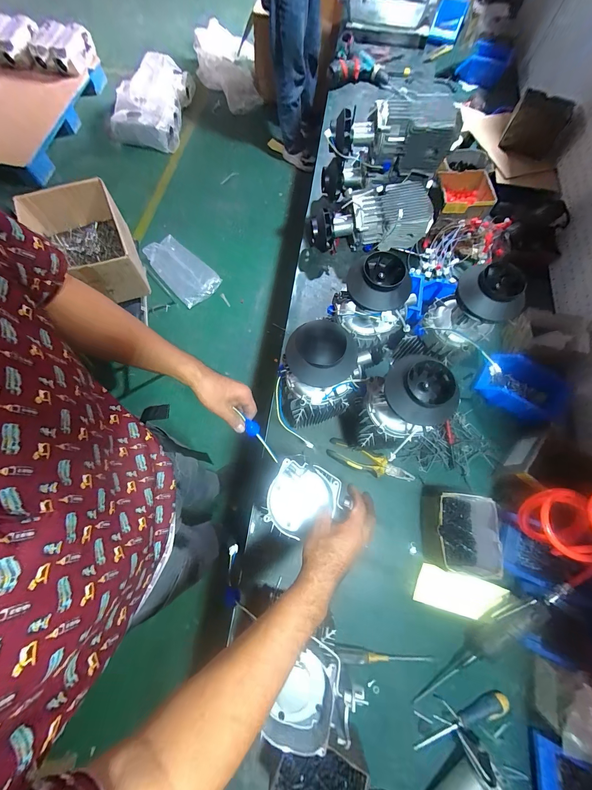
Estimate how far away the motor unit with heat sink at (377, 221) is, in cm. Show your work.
Edges: (305, 235), (434, 211)
Real size across the line of sight ~ 37.4 cm
Size in the image = sqrt((434 - 305)**2 + (235 - 211)**2) = 131 px
Focal length ~ 290 px
Depth = focal length * real size / size in the image = 290 * 37.4 / 131 = 82.8 cm
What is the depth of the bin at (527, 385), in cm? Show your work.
Edges: (482, 368), (563, 413)
Real size across the line of sight ~ 22.3 cm
Size in the image = sqrt((563 - 482)**2 + (413 - 368)**2) = 93 px
Depth = focal length * real size / size in the image = 290 * 22.3 / 93 = 69.5 cm
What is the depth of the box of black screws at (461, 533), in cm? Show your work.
Edges: (424, 486), (501, 580)
Real size across the line of sight ~ 25.2 cm
Size in the image = sqrt((501 - 424)**2 + (580 - 486)**2) = 122 px
Depth = focal length * real size / size in the image = 290 * 25.2 / 122 = 59.9 cm
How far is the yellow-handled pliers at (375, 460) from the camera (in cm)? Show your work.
Edges: (327, 448), (414, 477)
Real size across the line of sight ~ 21.7 cm
Size in the image = sqrt((414 - 327)**2 + (477 - 448)**2) = 92 px
Depth = focal length * real size / size in the image = 290 * 21.7 / 92 = 68.4 cm
